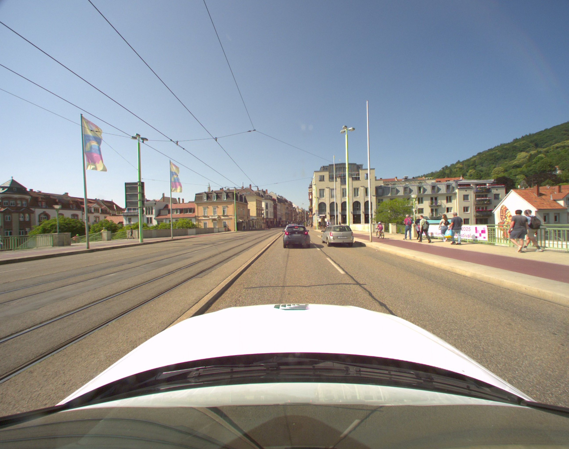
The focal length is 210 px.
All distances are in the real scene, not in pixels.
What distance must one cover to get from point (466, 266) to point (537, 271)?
4.55 ft

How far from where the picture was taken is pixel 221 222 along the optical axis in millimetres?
57237

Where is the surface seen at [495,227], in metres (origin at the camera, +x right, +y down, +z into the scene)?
(10.35, 0.21, 10.65)

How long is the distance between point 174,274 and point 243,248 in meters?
6.57

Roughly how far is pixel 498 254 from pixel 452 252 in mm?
1410

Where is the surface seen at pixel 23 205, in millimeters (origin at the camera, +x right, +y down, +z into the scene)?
(-73841, -4806, 59304)

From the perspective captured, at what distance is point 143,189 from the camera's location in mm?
21755

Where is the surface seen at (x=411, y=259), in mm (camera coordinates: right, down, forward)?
(5011, 1470, 8663)

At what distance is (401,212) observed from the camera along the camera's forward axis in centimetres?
4236

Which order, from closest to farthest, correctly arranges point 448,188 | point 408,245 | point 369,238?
1. point 408,245
2. point 369,238
3. point 448,188

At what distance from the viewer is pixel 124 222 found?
61.5 metres

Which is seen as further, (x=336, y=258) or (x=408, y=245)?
(x=408, y=245)

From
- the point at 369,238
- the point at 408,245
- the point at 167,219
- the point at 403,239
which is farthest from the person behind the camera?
the point at 167,219

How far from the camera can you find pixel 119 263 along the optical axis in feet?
28.7

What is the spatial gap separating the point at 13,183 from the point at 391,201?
98520mm

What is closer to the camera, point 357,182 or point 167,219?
point 357,182

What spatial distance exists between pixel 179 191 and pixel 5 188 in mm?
69040

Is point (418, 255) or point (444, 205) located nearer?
point (418, 255)

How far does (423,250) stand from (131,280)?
11.1 m

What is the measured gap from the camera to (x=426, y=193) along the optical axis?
51.7 meters

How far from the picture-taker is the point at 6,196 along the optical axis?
5677 cm

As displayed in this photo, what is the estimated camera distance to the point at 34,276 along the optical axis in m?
7.20

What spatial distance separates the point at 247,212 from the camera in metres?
67.2
